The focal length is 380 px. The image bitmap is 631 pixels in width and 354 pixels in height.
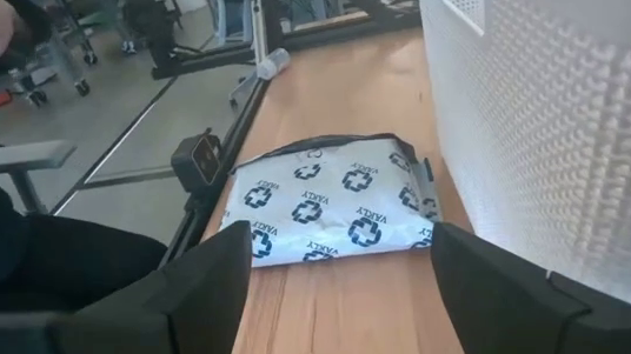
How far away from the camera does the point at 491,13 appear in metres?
0.151

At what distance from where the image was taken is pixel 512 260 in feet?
0.262

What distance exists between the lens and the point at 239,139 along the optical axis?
0.520 meters

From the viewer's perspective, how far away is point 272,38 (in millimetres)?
743

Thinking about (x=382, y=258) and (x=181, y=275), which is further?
(x=382, y=258)

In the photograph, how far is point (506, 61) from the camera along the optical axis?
0.481 ft

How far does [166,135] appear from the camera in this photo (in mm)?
2494

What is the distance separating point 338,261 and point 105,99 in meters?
3.746

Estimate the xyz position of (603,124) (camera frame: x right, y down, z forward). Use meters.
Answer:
(0.070, -0.013, 0.092)

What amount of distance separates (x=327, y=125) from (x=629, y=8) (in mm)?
421

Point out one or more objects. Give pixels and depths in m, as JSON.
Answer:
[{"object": "pack", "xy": [333, 205], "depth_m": 0.295}, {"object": "bin wall", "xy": [557, 109], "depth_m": 0.113}]

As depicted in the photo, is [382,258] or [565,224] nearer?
[565,224]

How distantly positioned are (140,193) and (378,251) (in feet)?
6.521

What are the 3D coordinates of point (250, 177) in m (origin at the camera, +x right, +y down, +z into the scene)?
(-0.060, 0.000, 0.347)

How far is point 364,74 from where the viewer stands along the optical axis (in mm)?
596

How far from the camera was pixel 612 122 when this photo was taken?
89mm

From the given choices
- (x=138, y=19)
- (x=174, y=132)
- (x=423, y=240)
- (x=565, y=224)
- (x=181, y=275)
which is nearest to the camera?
(x=181, y=275)

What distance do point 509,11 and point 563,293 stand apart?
10.5cm
